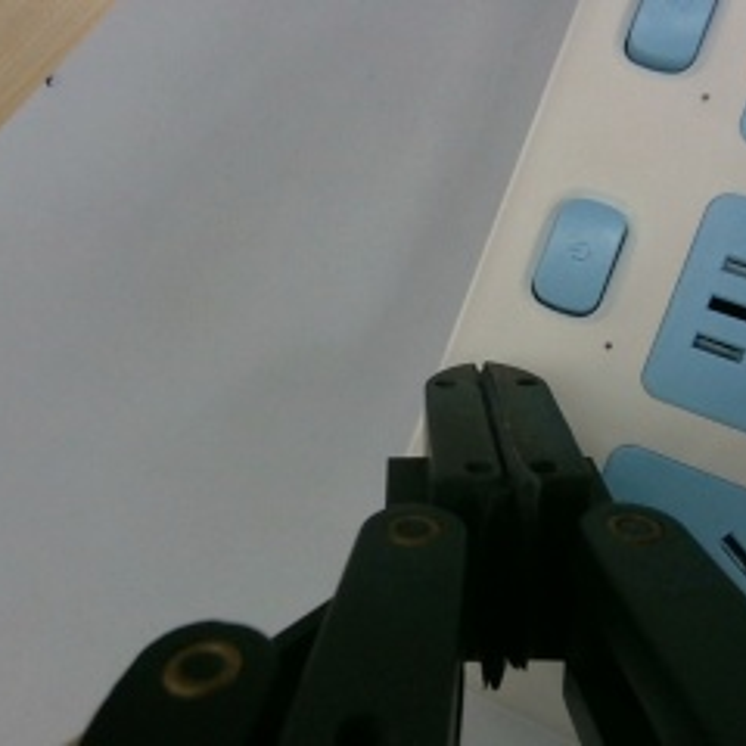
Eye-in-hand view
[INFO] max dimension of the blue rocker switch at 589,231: 1.8 cm
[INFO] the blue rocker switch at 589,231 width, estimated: 1.1 cm
